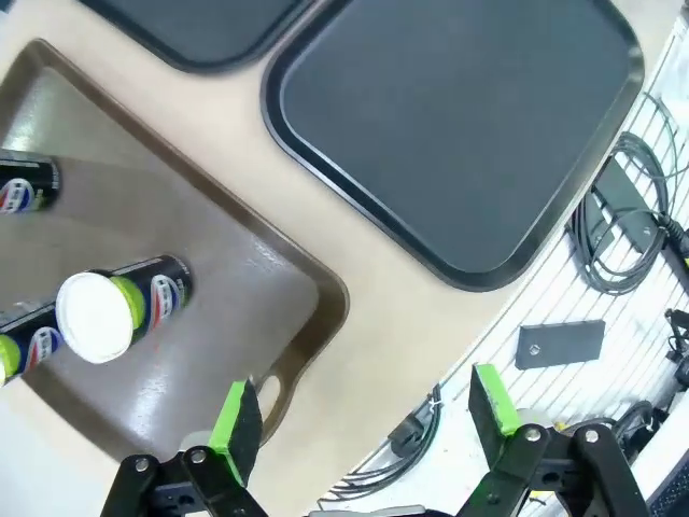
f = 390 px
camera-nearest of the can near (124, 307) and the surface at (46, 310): The can near (124, 307).
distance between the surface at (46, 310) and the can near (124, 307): 14 cm.
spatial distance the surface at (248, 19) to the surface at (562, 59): 28 cm.
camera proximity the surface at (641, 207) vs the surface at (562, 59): The surface at (562, 59).
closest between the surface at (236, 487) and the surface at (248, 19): The surface at (236, 487).
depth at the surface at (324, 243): 30 cm.
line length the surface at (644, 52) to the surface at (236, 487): 51 cm.
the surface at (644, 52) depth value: 29 cm.
